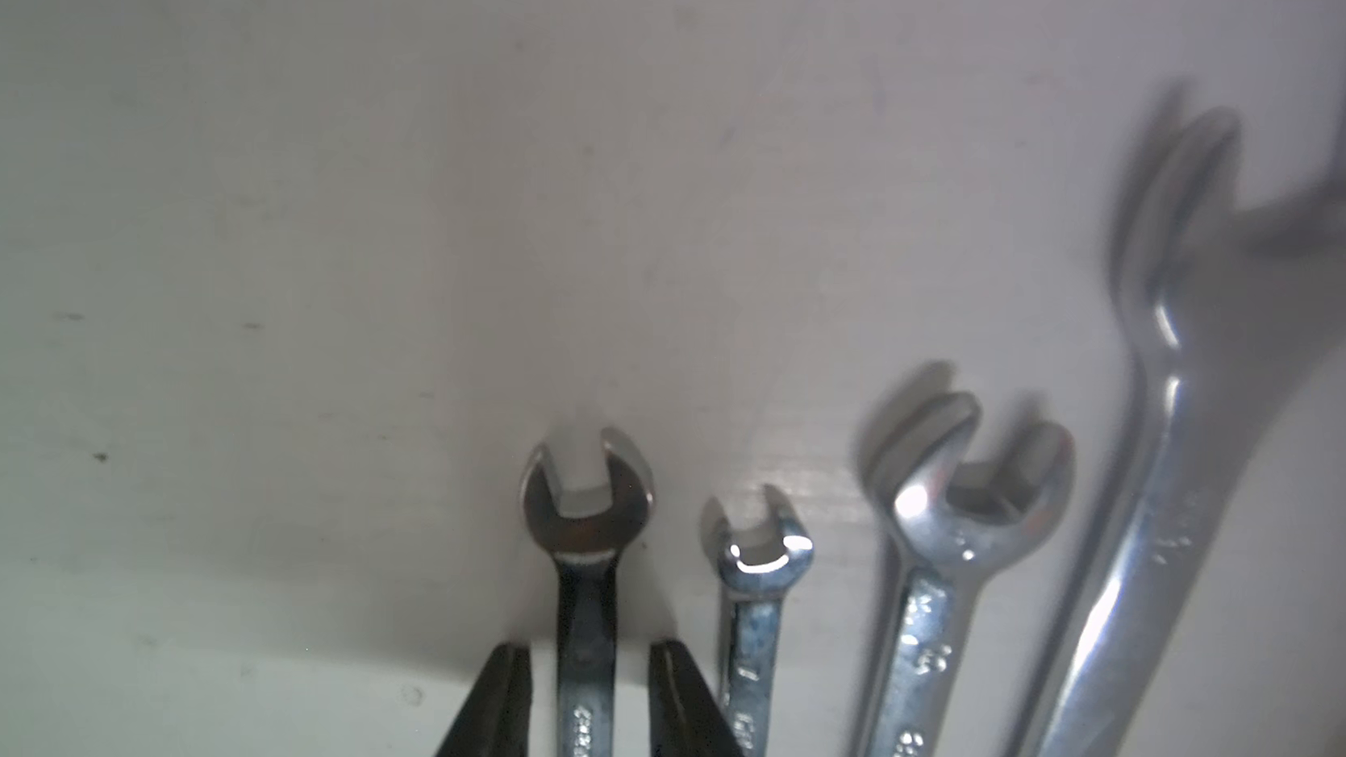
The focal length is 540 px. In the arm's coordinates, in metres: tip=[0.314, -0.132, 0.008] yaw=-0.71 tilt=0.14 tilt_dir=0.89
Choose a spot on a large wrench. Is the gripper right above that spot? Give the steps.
Large wrench: at (1227, 315)
Where the gripper would land: (595, 667)
Offset right in the image ≈ 0.085 m
Offset up in the image ≈ 0.060 m
Image right, in the arm's axes = (cos(yaw), sin(yaw)) = (cos(-0.71), sin(-0.71)) = (0.758, -0.652)
Image up, in the arm's axes = (-sin(yaw), cos(yaw)) = (0.652, 0.758)
Move = offset right × image right + offset up × image up = 0.085 × (0.758, -0.652) + 0.060 × (0.652, 0.758) = (0.104, -0.010) m
Goal = tip + move = (0.314, -0.132) + (0.104, -0.010) = (0.418, -0.142) m
Length of the move = √(0.104² + (-0.010)²) = 0.104 m
Lined up (within 0.02 m)? 0.104 ≥ 0.02, so no
